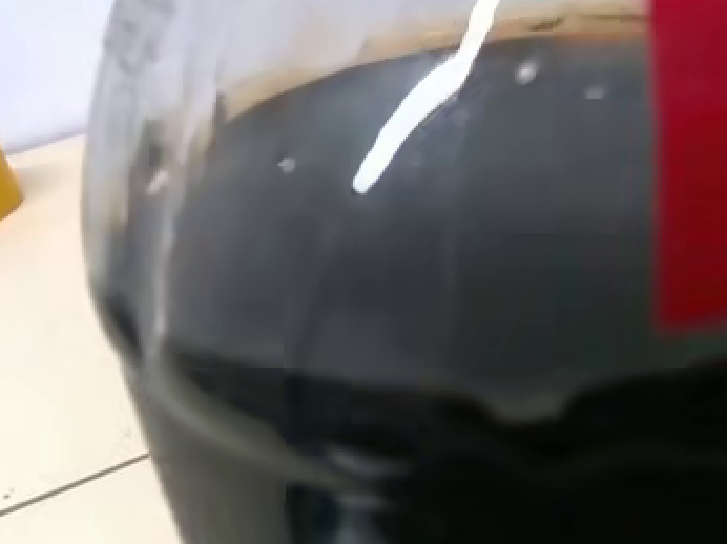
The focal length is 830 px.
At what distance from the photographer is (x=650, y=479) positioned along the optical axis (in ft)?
0.338

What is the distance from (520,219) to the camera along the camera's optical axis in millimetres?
134

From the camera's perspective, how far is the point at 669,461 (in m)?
0.105

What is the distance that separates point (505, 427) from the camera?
0.365 ft

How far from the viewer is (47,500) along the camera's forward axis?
22.3 cm

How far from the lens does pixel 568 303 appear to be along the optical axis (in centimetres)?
12.4

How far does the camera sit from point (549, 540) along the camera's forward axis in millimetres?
79

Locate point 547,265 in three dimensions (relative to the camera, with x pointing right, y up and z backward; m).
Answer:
(0.029, 0.001, -0.128)

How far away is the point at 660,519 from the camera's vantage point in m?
0.083

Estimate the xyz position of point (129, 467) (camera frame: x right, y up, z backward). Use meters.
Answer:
(-0.064, -0.054, -0.228)

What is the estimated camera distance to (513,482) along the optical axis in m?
0.095

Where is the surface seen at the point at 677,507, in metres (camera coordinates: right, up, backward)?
(0.036, -0.027, -0.092)
